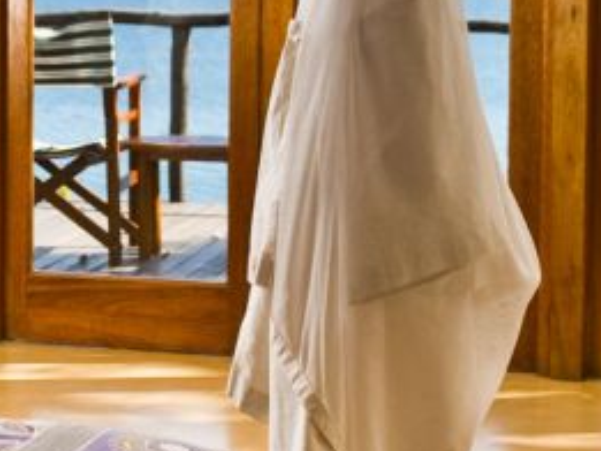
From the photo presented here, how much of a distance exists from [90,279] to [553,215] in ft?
4.04

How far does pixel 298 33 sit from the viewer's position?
2.74 m

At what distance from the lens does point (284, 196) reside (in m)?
2.67

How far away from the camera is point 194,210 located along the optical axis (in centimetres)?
586

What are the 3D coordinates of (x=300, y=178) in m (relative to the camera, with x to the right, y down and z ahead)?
(0.00, -0.06, 2.64)

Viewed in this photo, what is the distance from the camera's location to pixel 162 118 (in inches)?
229

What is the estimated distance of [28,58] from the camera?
5.84 m

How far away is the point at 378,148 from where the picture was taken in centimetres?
259

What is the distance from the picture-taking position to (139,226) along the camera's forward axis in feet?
19.3

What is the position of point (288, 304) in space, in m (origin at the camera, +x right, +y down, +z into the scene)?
(-0.01, 0.09, 2.64)

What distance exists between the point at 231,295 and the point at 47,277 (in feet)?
1.71

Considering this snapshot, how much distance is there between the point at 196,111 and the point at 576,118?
972 mm

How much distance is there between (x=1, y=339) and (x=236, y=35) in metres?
1.07

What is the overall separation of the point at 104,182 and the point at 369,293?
11.1 ft

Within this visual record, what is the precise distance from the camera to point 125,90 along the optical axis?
5819 mm

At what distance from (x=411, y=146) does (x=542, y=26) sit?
3.04 m

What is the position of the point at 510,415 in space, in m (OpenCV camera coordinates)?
(0.47, 0.44, 5.15)

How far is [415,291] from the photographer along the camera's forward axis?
2605mm
